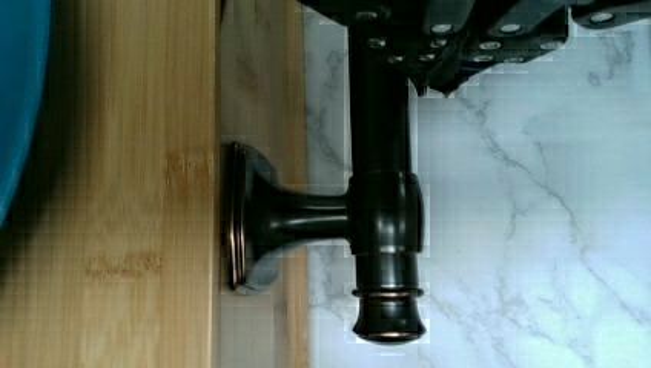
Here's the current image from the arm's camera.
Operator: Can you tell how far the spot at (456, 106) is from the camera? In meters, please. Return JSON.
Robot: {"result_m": 0.230}
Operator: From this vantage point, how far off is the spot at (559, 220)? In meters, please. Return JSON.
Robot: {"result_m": 0.215}
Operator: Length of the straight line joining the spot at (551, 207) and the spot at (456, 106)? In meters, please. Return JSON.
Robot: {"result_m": 0.064}
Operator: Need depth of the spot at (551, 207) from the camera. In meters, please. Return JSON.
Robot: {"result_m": 0.216}
